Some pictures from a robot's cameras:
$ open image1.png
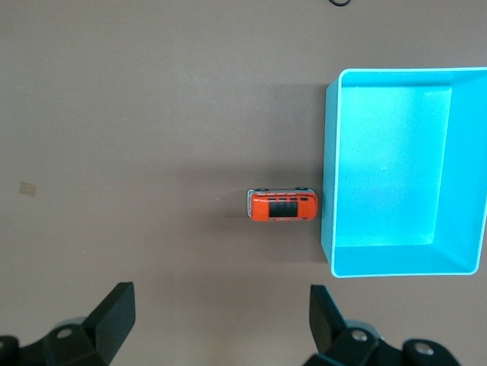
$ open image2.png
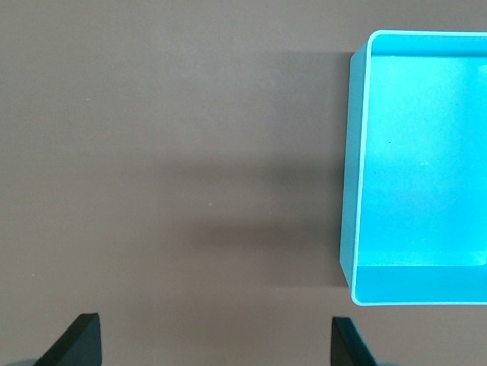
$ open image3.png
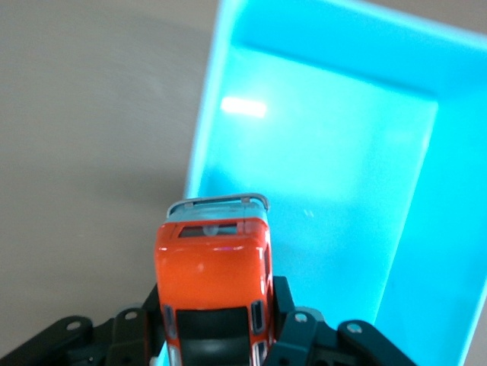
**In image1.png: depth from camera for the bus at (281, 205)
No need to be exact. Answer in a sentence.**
The distance between the lens and the bus at (281, 205) is 50 cm.

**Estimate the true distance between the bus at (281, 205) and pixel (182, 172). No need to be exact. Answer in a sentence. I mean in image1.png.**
From the bus at (281, 205) to pixel (182, 172) it is 19 cm.

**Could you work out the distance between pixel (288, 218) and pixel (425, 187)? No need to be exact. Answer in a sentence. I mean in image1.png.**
The straight-line distance between pixel (288, 218) and pixel (425, 187) is 27 cm.

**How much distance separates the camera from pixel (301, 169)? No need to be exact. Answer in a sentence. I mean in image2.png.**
Relative to the camera, pixel (301, 169) sits at a depth of 55 cm.

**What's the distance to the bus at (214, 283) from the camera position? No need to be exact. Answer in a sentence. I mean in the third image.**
By my estimate, the bus at (214, 283) is 11 cm from the camera.

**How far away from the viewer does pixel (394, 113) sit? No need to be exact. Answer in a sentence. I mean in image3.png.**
By my estimate, pixel (394, 113) is 30 cm from the camera.

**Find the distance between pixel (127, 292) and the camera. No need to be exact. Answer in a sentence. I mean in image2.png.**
The estimated depth of pixel (127, 292) from the camera is 58 cm.

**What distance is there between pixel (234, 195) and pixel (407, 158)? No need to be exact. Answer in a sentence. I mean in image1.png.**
The distance separating pixel (234, 195) and pixel (407, 158) is roughly 33 cm.

